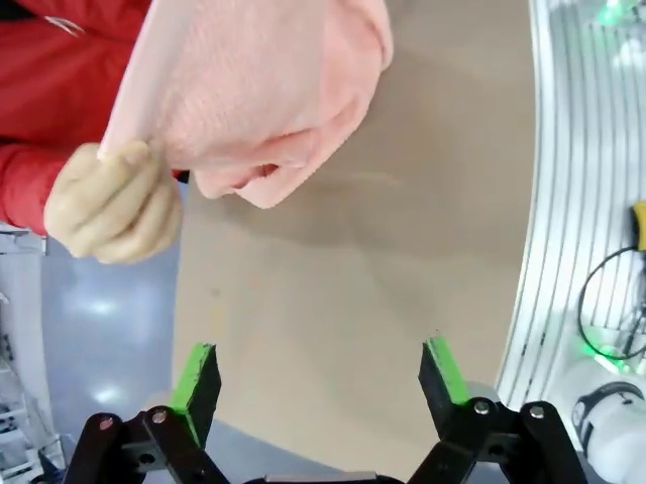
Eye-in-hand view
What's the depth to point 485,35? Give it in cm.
45.9 cm
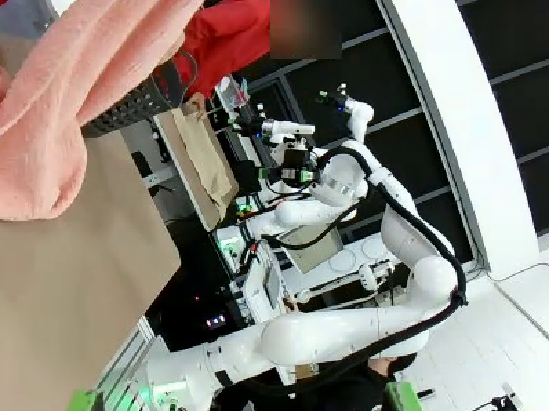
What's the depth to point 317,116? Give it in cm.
455.6 cm
